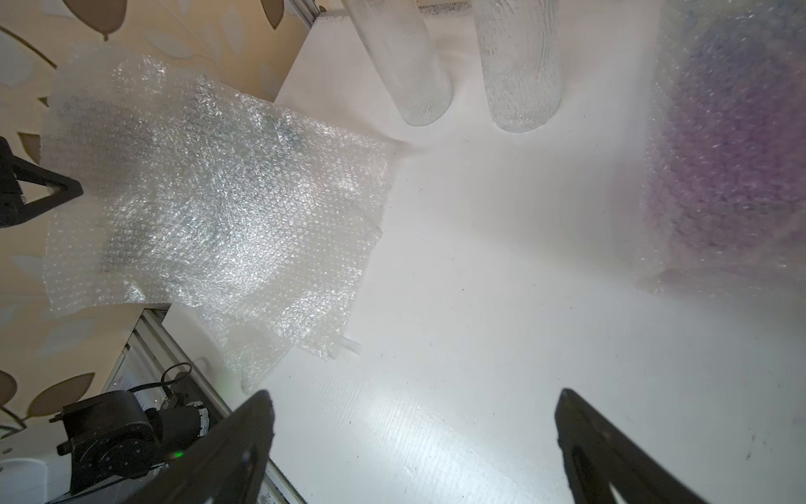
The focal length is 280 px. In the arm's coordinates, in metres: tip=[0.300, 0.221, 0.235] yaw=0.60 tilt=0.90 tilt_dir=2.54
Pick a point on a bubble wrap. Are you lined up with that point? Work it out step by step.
Bubble wrap: pixel (726, 148)
Going straight down, the gripper lands at: (497, 378)
Error right in the image ≈ 0.171 m
Error up in the image ≈ 0.138 m
Image right, in the arm's axes = (cos(yaw), sin(yaw)) = (cos(0.60), sin(0.60)) = (0.825, 0.565)
Image up, in the arm's axes = (-sin(yaw), cos(yaw)) = (-0.565, 0.825)
Move = error right × image right + error up × image up = 0.171 × (0.825, 0.565) + 0.138 × (-0.565, 0.825) = (0.063, 0.210) m
Goal = tip + move = (0.300, 0.221) + (0.063, 0.210) = (0.363, 0.431) m
Length of the move = √(0.063² + 0.210²) = 0.219 m
Lined up (within 0.02 m)? 0.219 ≥ 0.02, so no
